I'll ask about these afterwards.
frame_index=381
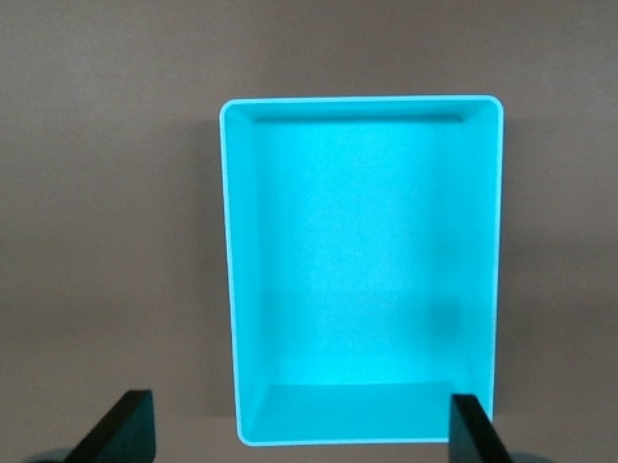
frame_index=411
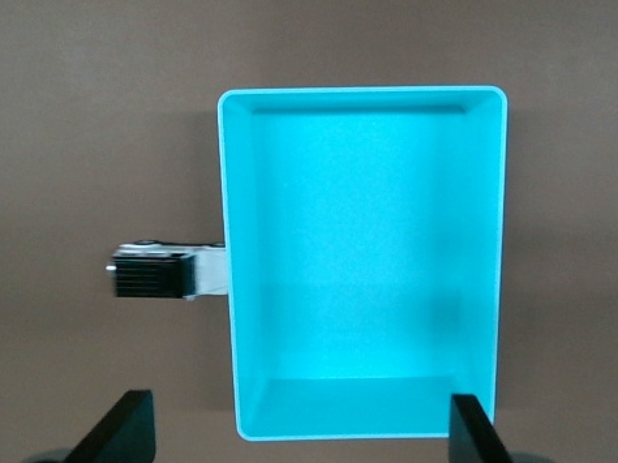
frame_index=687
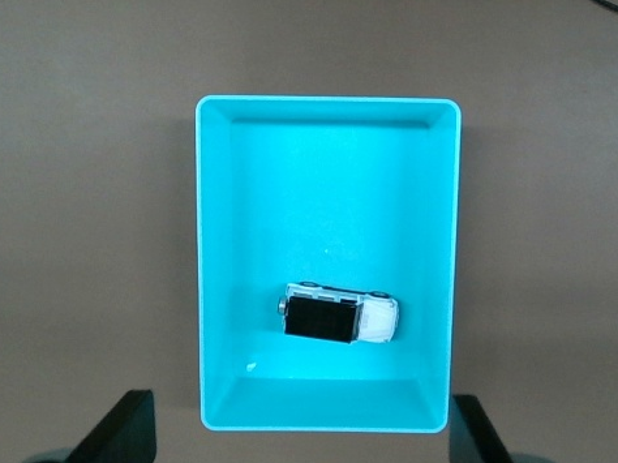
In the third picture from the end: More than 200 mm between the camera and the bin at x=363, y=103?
yes

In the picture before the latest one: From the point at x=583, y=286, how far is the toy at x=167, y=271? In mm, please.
425 mm

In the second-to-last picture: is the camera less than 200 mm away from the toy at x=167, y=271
no

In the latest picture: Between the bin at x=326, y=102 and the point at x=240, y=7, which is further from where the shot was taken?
the point at x=240, y=7

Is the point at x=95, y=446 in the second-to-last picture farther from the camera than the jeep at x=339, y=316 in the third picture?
no

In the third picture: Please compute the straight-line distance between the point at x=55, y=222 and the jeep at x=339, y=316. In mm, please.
333 mm

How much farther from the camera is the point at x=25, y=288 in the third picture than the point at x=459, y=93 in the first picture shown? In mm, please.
87 mm

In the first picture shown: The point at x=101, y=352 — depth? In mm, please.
569 mm

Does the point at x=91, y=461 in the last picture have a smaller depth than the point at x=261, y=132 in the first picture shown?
yes

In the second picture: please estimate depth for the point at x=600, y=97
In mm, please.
481 mm

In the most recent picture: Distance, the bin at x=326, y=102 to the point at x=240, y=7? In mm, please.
171 mm

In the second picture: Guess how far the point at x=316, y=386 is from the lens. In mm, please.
545 mm

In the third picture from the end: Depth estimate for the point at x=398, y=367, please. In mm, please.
552 mm

